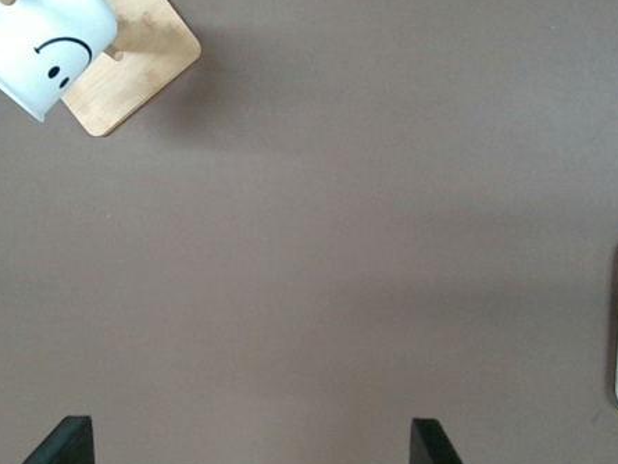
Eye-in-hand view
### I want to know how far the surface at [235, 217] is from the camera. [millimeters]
around 620 mm

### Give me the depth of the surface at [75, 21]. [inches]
around 13.1 in

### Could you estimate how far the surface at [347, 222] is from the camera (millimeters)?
around 620 mm

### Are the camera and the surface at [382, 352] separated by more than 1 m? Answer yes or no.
no

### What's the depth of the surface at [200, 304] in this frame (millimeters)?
around 635 mm

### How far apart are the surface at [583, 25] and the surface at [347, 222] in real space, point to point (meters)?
around 0.327 m

